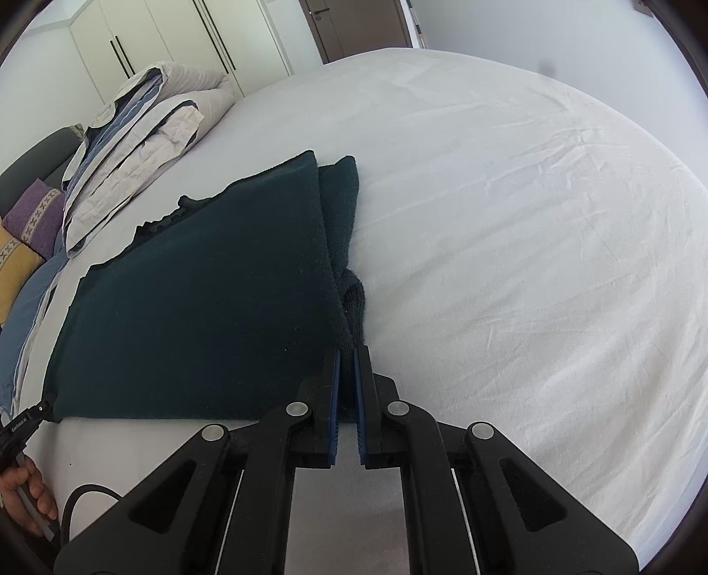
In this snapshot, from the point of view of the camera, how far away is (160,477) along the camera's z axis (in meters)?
0.042

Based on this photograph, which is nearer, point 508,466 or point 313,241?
point 508,466

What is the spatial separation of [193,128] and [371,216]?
2.043 ft

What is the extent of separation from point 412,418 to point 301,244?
0.131 m

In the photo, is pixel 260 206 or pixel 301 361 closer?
pixel 301 361

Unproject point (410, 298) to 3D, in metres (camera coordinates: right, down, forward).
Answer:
(0.032, 0.007, 0.135)

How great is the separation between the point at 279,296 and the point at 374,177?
0.414 feet

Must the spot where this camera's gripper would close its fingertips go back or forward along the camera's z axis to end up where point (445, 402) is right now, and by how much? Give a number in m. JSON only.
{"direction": "back", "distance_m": 0.030}

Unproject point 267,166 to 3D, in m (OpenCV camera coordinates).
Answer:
(-0.095, -0.144, 0.301)

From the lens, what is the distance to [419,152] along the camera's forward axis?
0.713 feet

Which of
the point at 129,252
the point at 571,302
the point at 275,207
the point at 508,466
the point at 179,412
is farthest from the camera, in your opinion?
the point at 129,252

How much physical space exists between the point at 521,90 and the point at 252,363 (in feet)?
1.551

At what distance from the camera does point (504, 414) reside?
8.7 centimetres

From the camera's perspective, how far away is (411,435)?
0.206ft

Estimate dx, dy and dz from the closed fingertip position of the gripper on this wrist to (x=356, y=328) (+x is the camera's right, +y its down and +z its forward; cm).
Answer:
(0.4, -1.5, 0.4)

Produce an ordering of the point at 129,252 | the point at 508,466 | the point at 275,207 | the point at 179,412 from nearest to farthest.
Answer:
the point at 508,466 < the point at 179,412 < the point at 275,207 < the point at 129,252

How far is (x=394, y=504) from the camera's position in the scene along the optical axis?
0.271 feet

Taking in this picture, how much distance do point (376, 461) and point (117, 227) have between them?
2.270 ft

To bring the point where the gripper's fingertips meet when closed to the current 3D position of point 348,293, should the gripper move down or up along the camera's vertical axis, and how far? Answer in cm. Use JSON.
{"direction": "up", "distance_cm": 3.2}

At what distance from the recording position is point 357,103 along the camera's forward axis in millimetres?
364

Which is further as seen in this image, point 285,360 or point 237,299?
point 237,299

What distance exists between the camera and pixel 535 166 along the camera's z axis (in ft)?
0.539

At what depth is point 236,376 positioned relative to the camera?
13.9 centimetres

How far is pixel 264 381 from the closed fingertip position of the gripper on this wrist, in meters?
0.046

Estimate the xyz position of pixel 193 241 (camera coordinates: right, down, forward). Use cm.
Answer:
(-14.2, -4.1, 22.4)

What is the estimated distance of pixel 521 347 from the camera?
0.330ft

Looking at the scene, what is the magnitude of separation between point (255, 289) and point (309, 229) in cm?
5.4
